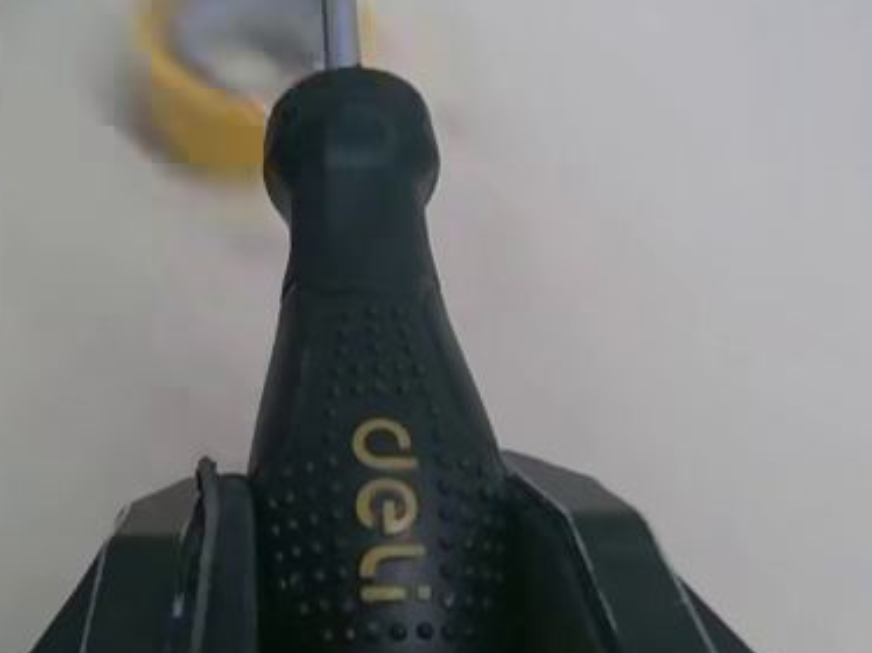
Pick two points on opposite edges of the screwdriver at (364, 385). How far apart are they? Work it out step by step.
Actual span ~ 1.9 cm
Edges: (265, 389), (472, 381)
Span in the image = sqrt((472 - 265)**2 + (389 - 381)**2) = 207 px
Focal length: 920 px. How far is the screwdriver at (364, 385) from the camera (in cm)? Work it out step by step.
Depth = focal length * actual span / span in the image = 920 * 1.9 / 207 = 8.4 cm
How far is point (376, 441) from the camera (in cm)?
7.9
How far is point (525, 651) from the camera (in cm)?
7.6
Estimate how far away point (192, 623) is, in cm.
6.5
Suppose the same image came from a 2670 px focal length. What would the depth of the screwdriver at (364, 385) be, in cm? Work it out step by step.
Depth = focal length * actual span / span in the image = 2670 * 1.9 / 207 = 24.5 cm
